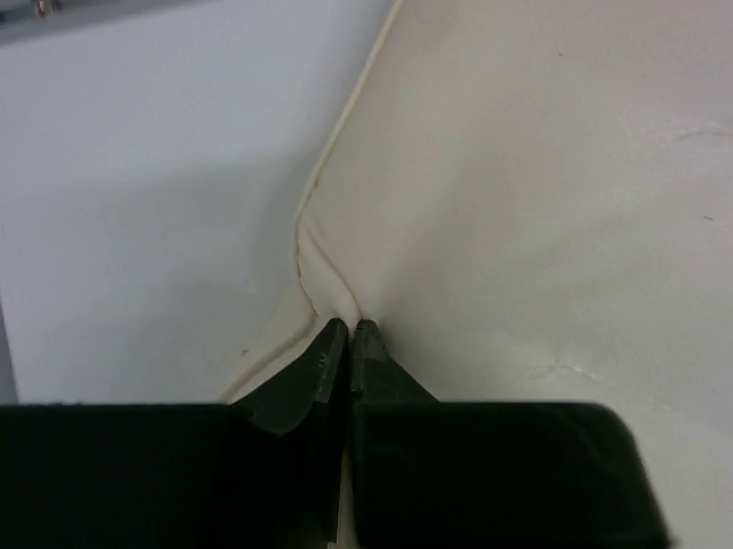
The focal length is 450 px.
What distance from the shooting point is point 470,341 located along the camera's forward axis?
16.4cm

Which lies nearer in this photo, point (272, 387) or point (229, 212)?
point (272, 387)

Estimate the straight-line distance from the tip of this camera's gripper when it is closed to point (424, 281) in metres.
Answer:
0.03

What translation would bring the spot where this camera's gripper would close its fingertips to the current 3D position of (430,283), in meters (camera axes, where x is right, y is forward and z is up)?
(0.028, 0.015, 0.016)

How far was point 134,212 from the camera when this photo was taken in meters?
0.19

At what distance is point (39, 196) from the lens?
0.20 metres

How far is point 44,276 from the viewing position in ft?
0.66

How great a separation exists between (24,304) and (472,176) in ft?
0.67

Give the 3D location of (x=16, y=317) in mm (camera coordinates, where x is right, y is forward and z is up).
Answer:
(-163, 204, -17)

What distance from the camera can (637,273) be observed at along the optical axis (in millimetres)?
155

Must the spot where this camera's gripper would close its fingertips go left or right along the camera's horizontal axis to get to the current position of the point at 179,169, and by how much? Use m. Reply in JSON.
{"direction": "left", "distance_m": 0.074}

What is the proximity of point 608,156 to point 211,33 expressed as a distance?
16.0cm

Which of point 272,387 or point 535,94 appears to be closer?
point 272,387

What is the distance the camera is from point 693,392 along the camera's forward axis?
0.504 feet

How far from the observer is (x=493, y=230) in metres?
0.16

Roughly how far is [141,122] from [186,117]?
2.1 cm

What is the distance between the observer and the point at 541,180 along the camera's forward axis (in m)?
0.16

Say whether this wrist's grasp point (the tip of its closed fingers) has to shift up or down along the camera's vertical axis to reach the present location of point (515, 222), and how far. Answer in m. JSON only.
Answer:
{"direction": "up", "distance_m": 0.037}

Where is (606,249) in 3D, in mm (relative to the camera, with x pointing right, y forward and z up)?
(83, 156, 11)

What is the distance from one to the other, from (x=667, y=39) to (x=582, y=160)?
47 millimetres

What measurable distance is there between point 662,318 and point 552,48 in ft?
0.33

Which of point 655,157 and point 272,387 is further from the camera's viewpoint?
point 655,157

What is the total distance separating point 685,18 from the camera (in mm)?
147

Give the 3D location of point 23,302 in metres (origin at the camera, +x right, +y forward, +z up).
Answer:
(-0.159, 0.203, -0.010)

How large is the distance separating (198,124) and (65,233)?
0.08m
